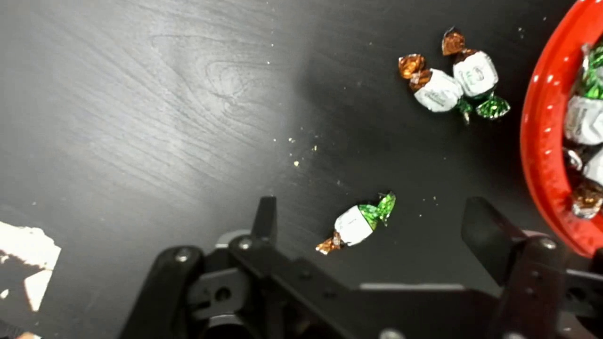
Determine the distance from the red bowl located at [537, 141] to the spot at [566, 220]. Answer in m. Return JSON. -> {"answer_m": 0.04}
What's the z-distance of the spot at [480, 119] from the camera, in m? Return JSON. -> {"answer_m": 0.22}
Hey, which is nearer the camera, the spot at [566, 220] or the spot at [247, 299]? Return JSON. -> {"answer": "spot at [247, 299]"}
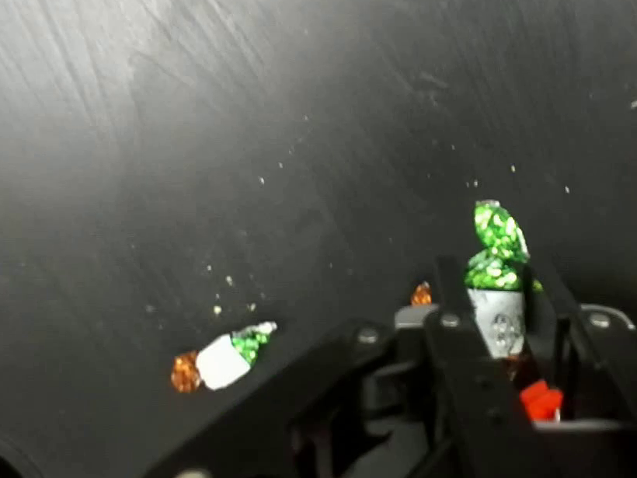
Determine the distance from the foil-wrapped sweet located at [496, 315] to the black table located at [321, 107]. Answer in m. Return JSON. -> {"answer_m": 0.13}
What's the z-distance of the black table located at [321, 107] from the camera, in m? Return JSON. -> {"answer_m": 0.24}
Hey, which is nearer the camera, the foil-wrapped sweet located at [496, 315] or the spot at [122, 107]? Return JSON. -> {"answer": "foil-wrapped sweet located at [496, 315]"}
